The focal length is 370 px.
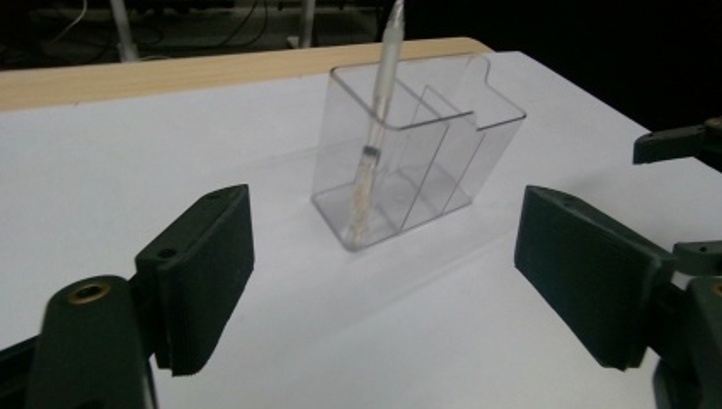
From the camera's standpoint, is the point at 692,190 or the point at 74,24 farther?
the point at 74,24

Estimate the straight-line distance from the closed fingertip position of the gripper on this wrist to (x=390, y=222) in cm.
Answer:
13.6

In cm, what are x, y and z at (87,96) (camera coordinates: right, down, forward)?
(-24.9, -9.9, 33.3)

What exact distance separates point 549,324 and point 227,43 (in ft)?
5.983

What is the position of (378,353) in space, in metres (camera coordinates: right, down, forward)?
(0.010, 0.083, 0.205)

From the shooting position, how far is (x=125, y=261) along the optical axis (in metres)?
0.212

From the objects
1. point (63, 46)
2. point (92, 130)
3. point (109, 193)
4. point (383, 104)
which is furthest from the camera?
point (63, 46)

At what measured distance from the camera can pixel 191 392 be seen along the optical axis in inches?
6.87

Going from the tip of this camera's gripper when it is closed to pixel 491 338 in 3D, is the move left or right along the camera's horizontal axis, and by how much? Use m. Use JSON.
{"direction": "right", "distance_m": 0.070}

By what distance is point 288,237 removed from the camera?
247mm

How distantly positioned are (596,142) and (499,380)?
342 millimetres

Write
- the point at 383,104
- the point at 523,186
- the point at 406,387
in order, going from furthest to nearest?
1. the point at 523,186
2. the point at 383,104
3. the point at 406,387

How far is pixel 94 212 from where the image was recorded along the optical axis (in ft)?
0.756

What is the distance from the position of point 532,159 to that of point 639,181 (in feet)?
0.411

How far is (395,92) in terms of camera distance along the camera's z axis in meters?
0.247

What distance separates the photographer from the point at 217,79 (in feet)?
1.295

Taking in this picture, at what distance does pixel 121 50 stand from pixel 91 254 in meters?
1.493

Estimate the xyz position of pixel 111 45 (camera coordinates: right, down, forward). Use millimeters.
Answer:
(-1006, -643, 1476)

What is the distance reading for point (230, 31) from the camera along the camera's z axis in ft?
5.826

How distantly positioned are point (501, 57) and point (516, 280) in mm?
405

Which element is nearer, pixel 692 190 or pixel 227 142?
pixel 227 142

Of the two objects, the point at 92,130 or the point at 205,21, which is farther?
the point at 205,21

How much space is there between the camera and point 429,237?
273 mm

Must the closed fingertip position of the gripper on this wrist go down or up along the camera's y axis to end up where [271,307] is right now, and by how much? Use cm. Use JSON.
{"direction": "down", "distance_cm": 5.1}

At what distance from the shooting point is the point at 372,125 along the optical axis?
0.184m

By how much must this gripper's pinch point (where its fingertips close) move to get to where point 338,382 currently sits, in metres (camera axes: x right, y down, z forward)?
(-0.022, 0.085, 0.077)

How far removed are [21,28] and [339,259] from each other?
4.601 ft
